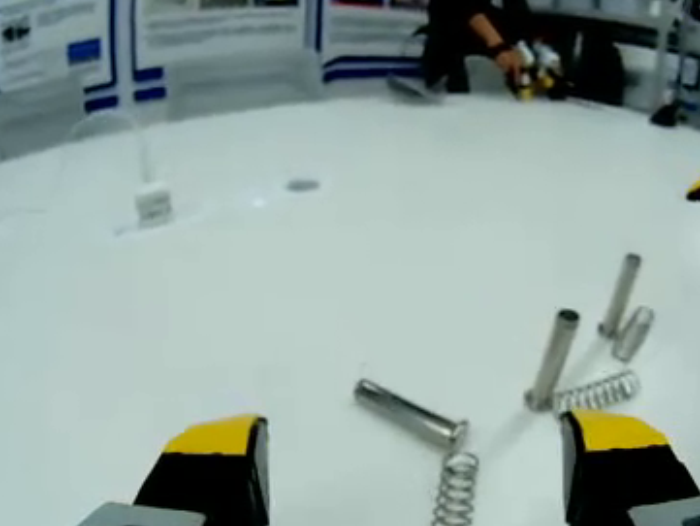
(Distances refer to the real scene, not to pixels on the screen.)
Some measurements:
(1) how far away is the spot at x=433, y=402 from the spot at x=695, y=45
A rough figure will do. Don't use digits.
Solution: Three hundred sixty centimetres
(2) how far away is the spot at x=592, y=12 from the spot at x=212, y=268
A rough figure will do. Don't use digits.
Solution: Two hundred forty centimetres
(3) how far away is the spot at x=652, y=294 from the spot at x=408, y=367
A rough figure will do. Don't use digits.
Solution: Twenty-one centimetres
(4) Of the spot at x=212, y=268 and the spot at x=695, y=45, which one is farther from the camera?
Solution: The spot at x=695, y=45
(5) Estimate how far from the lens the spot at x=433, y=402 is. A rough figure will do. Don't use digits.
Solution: Twenty centimetres
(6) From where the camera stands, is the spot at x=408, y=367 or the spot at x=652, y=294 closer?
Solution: The spot at x=408, y=367
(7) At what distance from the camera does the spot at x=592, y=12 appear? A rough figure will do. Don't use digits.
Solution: One hundred sixty-seven centimetres
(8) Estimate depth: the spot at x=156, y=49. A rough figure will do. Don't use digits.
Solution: One hundred sixty-one centimetres
